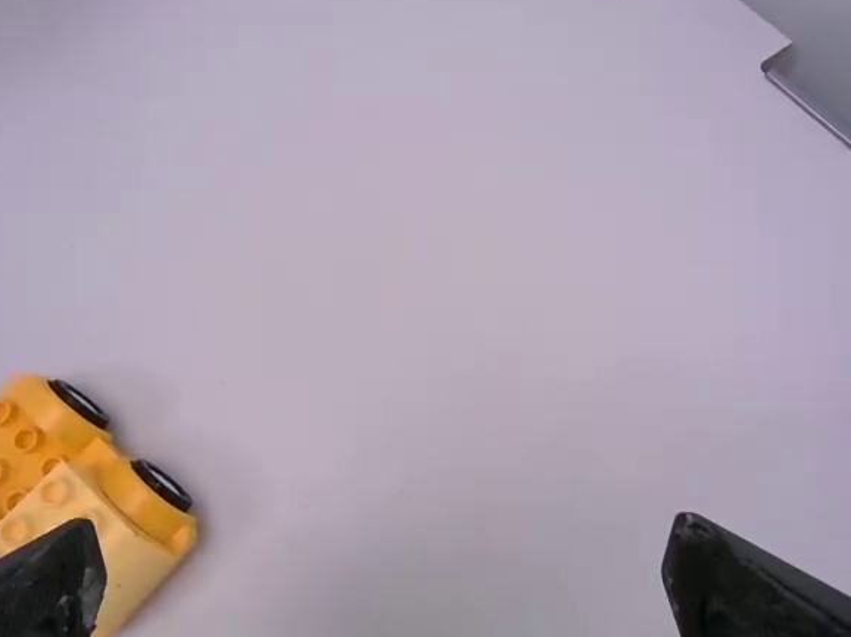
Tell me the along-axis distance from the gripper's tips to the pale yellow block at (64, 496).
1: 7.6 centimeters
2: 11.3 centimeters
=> 1
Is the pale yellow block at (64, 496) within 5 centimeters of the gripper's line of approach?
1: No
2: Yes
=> 1
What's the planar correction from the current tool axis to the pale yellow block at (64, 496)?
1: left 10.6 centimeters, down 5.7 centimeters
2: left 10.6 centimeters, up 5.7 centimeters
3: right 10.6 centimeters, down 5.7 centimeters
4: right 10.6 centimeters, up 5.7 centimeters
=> 1
